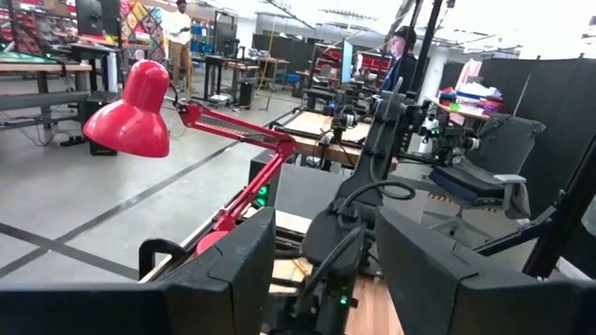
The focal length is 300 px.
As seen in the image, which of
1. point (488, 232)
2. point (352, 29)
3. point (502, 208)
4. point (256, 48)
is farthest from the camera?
point (256, 48)

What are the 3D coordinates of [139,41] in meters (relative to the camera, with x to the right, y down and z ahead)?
(-2.792, -2.236, 5.197)

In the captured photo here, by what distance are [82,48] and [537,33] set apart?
5871mm

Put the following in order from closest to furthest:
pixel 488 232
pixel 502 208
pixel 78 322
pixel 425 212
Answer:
pixel 78 322 → pixel 502 208 → pixel 488 232 → pixel 425 212

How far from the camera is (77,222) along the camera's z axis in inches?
83.20

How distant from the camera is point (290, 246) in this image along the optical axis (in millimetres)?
746

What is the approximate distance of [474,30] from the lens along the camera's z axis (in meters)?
4.460

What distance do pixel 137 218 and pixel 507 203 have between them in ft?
9.200

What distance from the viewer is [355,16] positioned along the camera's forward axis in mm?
5064

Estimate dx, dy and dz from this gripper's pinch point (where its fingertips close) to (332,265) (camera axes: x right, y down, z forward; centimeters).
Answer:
(2.4, 7.9, 20.0)

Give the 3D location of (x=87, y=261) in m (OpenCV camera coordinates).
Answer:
(-1.271, 0.550, 1.783)

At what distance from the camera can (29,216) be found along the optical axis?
6.872 ft

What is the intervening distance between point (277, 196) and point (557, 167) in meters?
2.517

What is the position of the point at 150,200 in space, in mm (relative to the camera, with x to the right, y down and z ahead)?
(-1273, 261, 2559)

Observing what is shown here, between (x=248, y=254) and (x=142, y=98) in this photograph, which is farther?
(x=142, y=98)

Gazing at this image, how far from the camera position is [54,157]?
9.896 feet

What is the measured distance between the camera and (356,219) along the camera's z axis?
34.8 centimetres

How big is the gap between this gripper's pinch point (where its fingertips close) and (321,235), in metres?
0.222

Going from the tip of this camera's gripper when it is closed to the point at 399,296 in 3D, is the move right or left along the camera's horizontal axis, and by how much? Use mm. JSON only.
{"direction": "right", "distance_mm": 19}

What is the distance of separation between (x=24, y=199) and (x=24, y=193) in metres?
0.117

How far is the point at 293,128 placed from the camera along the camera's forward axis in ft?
6.316

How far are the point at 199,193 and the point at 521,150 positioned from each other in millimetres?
2707

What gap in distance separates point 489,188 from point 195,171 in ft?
9.015

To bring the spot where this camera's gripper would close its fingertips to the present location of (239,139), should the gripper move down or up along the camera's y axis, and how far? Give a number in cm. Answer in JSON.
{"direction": "up", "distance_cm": 8.1}

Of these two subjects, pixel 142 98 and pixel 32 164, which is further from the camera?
pixel 32 164

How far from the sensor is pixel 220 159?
3.691 m

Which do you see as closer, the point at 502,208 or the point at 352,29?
the point at 502,208
